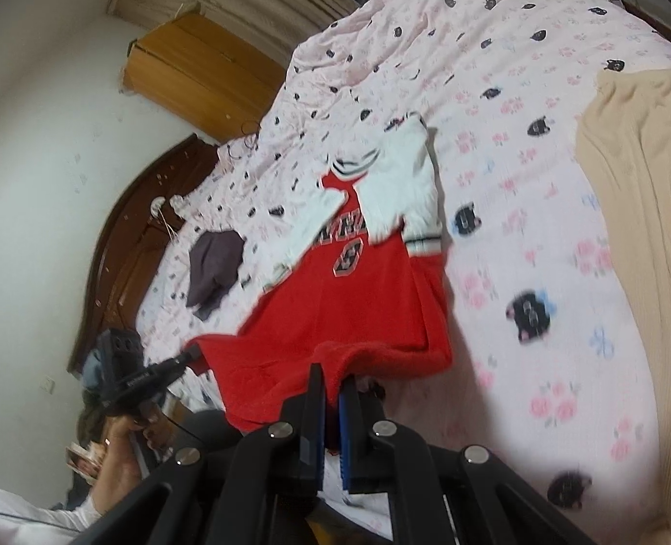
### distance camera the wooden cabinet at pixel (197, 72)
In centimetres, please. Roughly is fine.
approx. 152 cm

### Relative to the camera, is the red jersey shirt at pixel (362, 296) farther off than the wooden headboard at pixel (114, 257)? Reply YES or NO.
NO

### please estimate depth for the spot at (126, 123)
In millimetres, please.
approx. 1589 mm

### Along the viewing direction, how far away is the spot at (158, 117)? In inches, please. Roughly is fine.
approx. 69 in

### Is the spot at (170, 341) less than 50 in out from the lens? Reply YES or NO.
YES

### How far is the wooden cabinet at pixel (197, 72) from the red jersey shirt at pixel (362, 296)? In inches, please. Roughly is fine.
approx. 82 in

